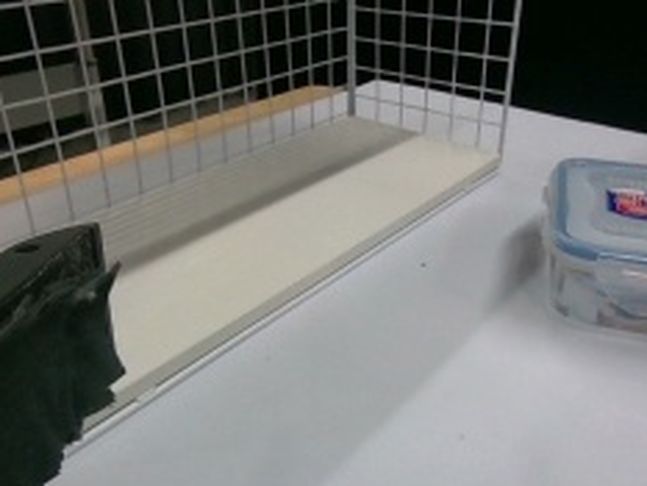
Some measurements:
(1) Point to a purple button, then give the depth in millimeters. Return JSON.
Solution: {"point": null, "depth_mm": null}
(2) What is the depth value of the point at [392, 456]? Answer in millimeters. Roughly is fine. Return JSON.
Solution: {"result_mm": 237}
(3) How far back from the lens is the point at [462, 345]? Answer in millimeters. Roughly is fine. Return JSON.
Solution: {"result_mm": 297}
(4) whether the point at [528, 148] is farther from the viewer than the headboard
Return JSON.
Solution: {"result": null}
